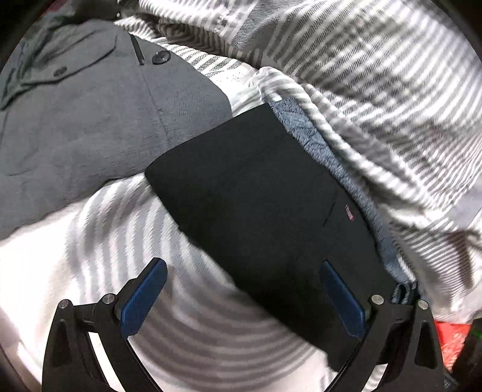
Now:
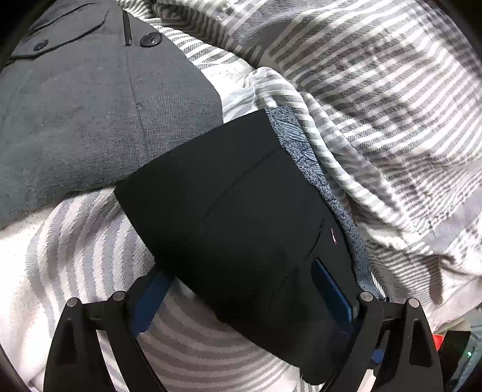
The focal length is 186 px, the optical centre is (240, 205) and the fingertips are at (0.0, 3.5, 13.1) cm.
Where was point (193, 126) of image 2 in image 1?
[207, 123]
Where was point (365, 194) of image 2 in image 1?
[379, 172]
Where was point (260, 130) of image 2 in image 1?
[266, 120]
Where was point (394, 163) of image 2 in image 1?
[401, 137]
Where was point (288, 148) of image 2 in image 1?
[294, 134]
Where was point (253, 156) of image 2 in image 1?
[262, 142]
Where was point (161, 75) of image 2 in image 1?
[176, 86]
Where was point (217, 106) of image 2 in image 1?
[226, 105]
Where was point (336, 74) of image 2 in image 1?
[329, 62]
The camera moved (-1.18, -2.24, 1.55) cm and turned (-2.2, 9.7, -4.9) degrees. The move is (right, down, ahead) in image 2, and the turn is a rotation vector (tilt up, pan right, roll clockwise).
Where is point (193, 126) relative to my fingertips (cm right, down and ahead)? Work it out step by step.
Match in image 1: (207, 123)
Lens distortion: too large to triangulate
Depth by eye ≈ 12.4 cm
Right of the camera ≈ -3.4 cm
Down from the camera ≈ -5.7 cm
From the fingertips = (right, down, depth) − fingertips = (-3.4, -5.7, 12.4) − (0.0, 3.5, 13.1) = (-3.4, -9.2, -0.7) cm
Would closing now pinch that exact spot? no
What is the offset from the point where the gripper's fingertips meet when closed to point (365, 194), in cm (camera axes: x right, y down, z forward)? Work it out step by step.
Match in image 1: (379, 172)
Lens distortion: too large to triangulate
Depth by eye ≈ 19.9 cm
Right of the camera ≈ 15.9 cm
Down from the camera ≈ -1.3 cm
From the fingertips = (right, down, depth) − fingertips = (15.9, -1.3, 19.9) − (0.0, 3.5, 13.1) = (15.9, -4.8, 6.8) cm
Would closing now pinch that exact spot? no
